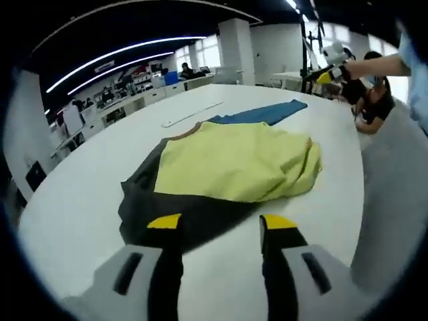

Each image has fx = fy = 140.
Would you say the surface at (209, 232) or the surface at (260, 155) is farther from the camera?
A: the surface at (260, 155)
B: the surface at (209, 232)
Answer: A: the surface at (260, 155)
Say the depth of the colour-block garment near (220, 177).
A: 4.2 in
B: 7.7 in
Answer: B: 7.7 in
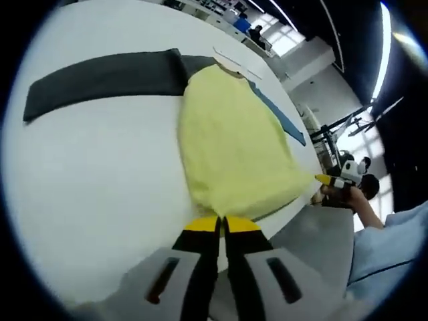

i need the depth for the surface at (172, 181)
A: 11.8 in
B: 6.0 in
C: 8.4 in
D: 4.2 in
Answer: B: 6.0 in
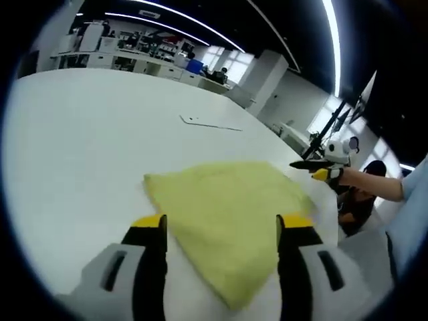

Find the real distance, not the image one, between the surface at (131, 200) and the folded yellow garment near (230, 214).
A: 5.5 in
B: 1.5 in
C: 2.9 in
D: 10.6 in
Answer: A: 5.5 in
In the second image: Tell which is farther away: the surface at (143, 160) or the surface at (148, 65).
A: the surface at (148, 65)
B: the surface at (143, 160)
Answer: A: the surface at (148, 65)
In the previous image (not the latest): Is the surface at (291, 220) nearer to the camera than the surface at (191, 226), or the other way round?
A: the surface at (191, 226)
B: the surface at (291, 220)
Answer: A: the surface at (191, 226)
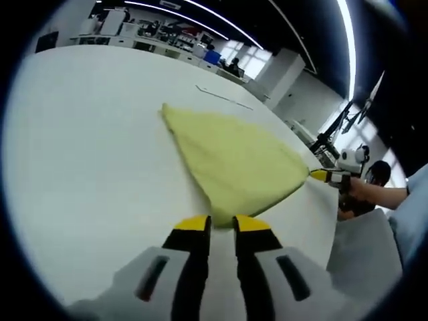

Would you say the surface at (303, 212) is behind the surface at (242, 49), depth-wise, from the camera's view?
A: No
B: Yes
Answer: A: No
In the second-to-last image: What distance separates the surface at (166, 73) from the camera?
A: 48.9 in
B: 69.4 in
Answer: B: 69.4 in
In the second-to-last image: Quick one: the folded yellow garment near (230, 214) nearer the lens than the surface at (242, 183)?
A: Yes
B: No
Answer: A: Yes
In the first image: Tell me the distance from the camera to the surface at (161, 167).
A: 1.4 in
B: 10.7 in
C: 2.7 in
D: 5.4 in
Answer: B: 10.7 in
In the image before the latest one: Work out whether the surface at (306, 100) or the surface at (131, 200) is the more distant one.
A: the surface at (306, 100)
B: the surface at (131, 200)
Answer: A: the surface at (306, 100)
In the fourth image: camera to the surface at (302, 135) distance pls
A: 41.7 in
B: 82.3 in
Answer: B: 82.3 in
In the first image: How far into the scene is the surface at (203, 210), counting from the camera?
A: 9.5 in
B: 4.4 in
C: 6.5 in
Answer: C: 6.5 in
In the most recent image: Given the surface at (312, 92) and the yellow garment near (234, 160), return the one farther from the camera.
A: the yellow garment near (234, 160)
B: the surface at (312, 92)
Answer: B: the surface at (312, 92)
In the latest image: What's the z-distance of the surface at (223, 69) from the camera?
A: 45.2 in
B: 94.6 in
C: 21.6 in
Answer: B: 94.6 in
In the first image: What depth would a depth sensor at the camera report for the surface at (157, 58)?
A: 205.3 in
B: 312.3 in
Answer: A: 205.3 in
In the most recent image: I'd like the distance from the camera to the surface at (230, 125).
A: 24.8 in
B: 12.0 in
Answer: B: 12.0 in
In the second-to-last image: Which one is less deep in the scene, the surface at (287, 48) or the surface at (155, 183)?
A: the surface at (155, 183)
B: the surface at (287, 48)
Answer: A: the surface at (155, 183)
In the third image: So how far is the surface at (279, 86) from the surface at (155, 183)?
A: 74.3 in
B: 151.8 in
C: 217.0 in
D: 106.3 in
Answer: C: 217.0 in
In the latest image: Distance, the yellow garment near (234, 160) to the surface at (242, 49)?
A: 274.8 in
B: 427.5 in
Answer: A: 274.8 in
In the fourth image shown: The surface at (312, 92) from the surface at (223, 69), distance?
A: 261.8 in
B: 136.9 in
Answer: B: 136.9 in
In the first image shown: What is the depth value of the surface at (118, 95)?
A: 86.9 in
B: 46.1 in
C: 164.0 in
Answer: C: 164.0 in
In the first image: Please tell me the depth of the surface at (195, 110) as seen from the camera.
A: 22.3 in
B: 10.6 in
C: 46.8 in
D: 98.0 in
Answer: A: 22.3 in
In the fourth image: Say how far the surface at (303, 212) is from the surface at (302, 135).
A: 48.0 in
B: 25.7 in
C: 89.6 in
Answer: C: 89.6 in
